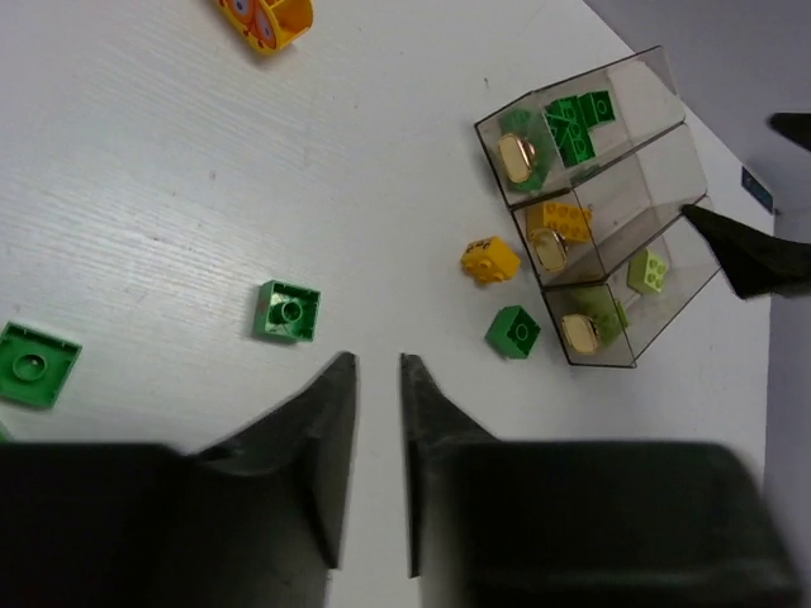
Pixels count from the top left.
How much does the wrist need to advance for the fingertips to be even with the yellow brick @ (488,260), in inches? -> 7.4 in.
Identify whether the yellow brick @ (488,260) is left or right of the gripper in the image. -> Right.
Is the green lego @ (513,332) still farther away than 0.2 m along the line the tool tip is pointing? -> No.
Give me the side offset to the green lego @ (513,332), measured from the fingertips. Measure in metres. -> 0.099 m right.
